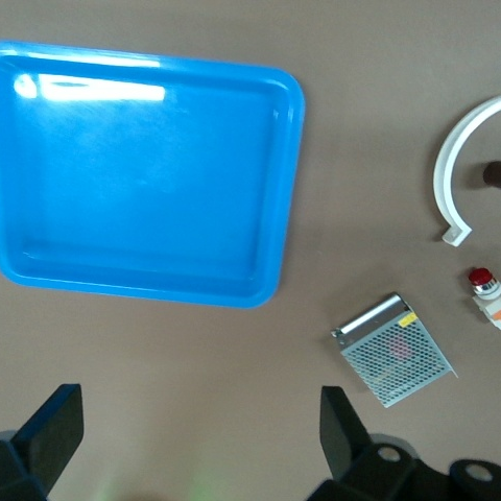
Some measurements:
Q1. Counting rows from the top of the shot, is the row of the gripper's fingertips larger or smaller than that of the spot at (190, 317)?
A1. Larger.

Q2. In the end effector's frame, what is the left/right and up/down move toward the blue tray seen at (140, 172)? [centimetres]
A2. Left: 8.8 cm / up: 12.9 cm.

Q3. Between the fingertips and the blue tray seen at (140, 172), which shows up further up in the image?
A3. The blue tray seen at (140, 172).

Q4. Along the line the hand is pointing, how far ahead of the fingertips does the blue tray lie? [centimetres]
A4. 30.8 cm.

